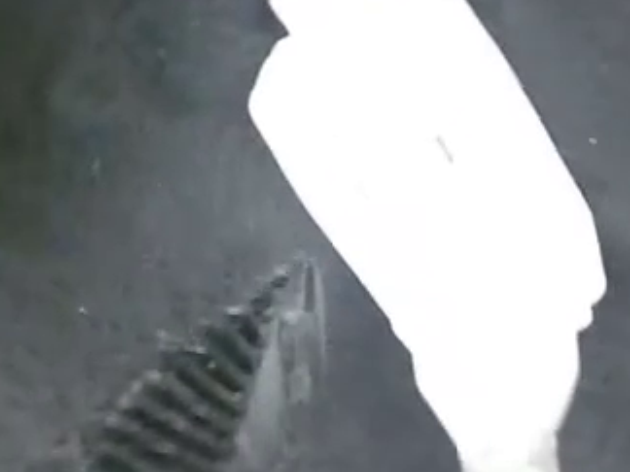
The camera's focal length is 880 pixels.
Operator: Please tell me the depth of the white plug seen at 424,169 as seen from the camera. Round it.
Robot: 0.11 meters
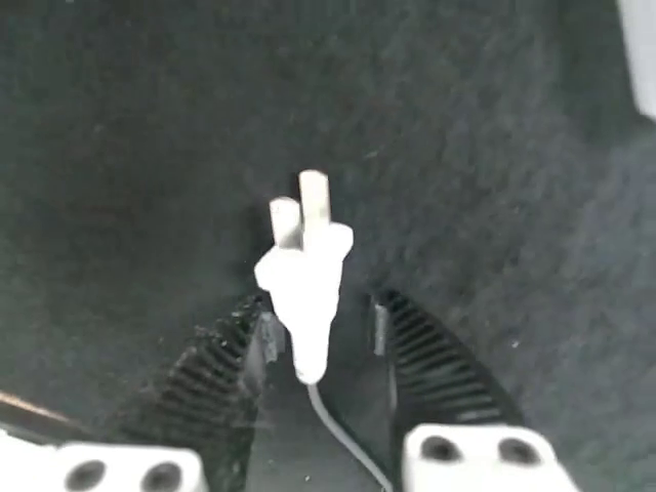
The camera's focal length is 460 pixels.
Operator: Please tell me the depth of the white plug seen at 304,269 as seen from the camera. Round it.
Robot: 0.11 meters
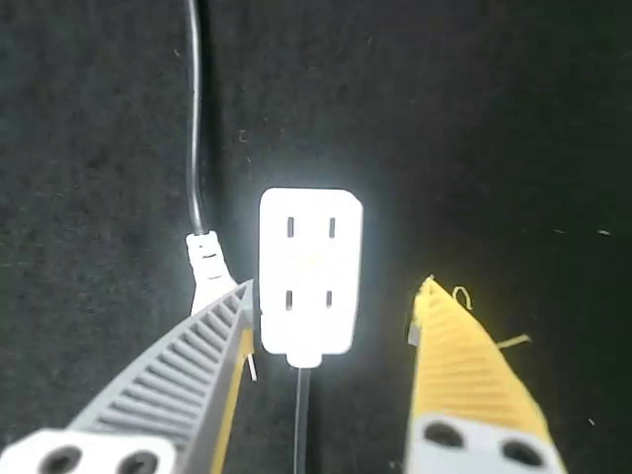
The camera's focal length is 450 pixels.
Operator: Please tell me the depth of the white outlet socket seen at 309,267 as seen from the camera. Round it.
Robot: 0.12 meters
